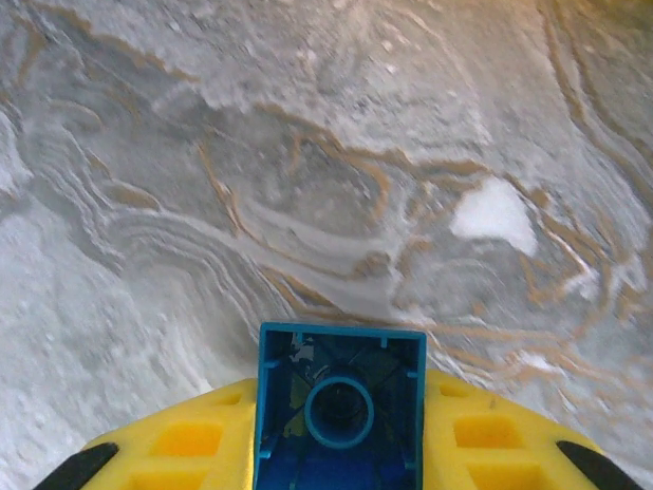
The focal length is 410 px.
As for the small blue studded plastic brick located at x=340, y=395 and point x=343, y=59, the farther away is point x=343, y=59.
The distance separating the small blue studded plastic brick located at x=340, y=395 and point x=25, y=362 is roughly 8 cm.
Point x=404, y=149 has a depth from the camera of 11 cm.
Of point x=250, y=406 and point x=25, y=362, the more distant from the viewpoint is point x=25, y=362.
